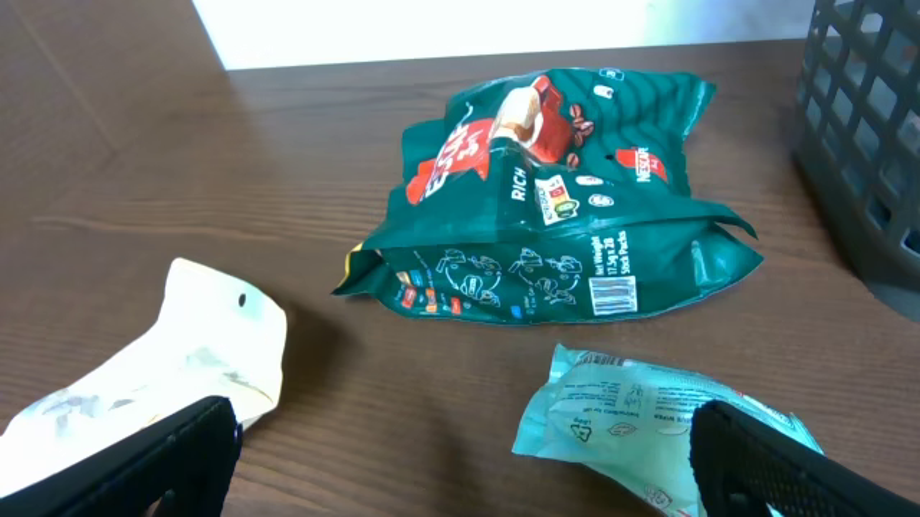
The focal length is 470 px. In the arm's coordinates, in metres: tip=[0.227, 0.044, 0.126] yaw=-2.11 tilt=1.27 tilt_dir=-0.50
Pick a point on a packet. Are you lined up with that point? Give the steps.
Packet: pixel (544, 229)
Spot straight below the gripper: below the picture
Error right in the picture ≈ 0.033 m
Error up in the picture ≈ 0.133 m
Picture right, in the arm's axes = (cos(yaw), sin(yaw)) = (cos(-2.11), sin(-2.11)) = (-0.513, -0.858)
Picture up, in the arm's axes = (-sin(yaw), cos(yaw)) = (0.858, -0.513)
Move = error right * picture right + error up * picture up = 0.033 * (-0.513, -0.858) + 0.133 * (0.858, -0.513) = (0.097, -0.097) m
Goal = tip + move = (0.227, 0.044) + (0.097, -0.097) = (0.324, -0.053) m
Length of the move = sqrt(0.097^2 + (-0.097)^2) = 0.137 m
Lined up (within 0.02 m)? 0.137 >= 0.02, so no
